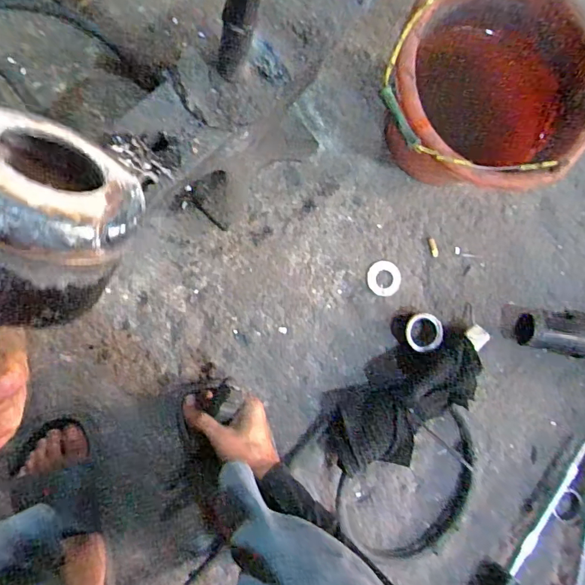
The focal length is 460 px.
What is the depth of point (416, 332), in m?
0.714
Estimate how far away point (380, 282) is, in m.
0.740
